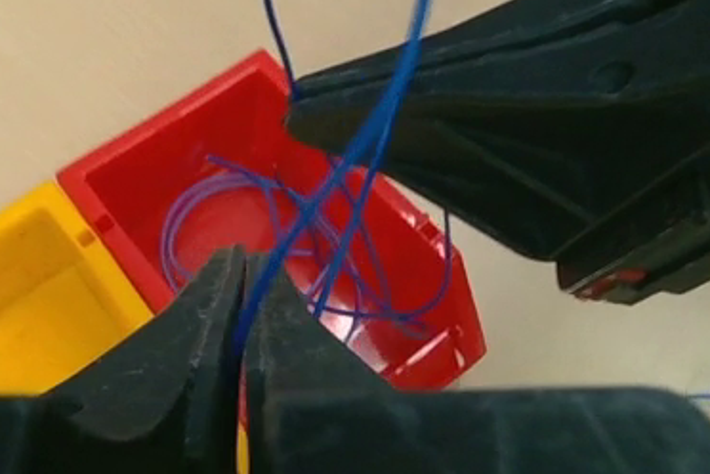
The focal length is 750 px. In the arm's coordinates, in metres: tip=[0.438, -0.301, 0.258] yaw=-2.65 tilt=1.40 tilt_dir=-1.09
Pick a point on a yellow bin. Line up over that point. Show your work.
Yellow bin: pixel (4, 314)
Where the gripper would land: (239, 461)
Gap right in the image ≈ -0.121 m
Gap up in the image ≈ 0.069 m
Image right, in the arm's axes = (cos(yaw), sin(yaw)) = (cos(-2.65), sin(-2.65)) = (-0.882, -0.472)
Image up, in the arm's axes = (-sin(yaw), cos(yaw)) = (0.472, -0.882)
Move = gap right * image right + gap up * image up = -0.121 * (-0.882, -0.472) + 0.069 * (0.472, -0.882) = (0.139, -0.004) m
Goal = tip + move = (0.438, -0.301) + (0.139, -0.004) = (0.577, -0.305) m
Distance to move = sqrt(0.139^2 + (-0.004)^2) = 0.139 m
Lined up before moving (within 0.02 m)? 0.139 >= 0.02, so no
